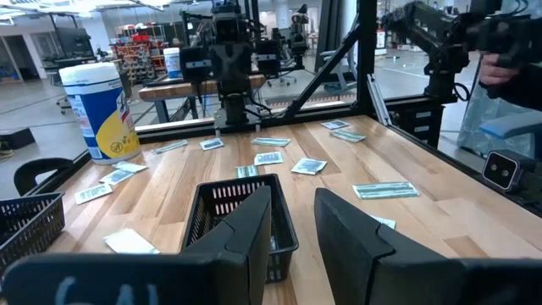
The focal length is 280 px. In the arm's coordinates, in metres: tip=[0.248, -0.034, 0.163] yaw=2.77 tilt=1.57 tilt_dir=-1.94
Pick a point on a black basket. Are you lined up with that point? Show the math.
Black basket: at (218, 200)
Spot straight below the gripper: below the image
Offset right in the image ≈ -0.101 m
Offset up in the image ≈ 0.245 m
Image right, in the arm's axes = (cos(yaw), sin(yaw)) = (cos(2.77), sin(2.77)) = (-0.932, 0.363)
Image up, in the arm's axes = (-sin(yaw), cos(yaw)) = (-0.363, -0.932)
Move = offset right × image right + offset up × image up = -0.101 × (-0.932, 0.363) + 0.245 × (-0.363, -0.932) = (0.005, -0.265) m
New position = tip + move = (0.248, -0.034) + (0.005, -0.265) = (0.253, -0.299) m
Distance to move = √(0.005² + (-0.265)²) = 0.265 m
Lined up (within 0.02 m)? 0.265 ≥ 0.02, so no
